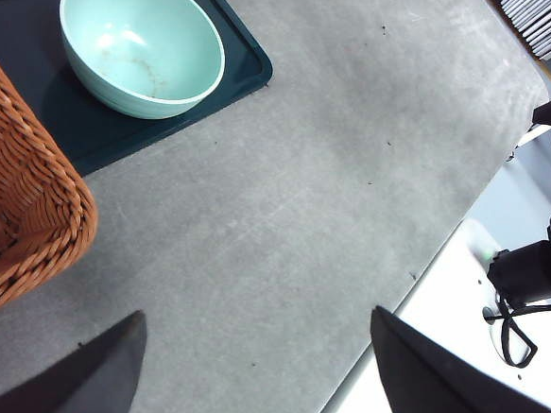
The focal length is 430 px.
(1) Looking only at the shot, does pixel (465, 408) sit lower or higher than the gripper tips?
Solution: lower
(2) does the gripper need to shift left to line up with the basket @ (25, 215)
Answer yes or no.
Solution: yes
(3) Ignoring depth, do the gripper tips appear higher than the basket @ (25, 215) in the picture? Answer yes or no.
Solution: no
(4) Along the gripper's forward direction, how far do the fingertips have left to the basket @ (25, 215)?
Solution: 13.7 cm
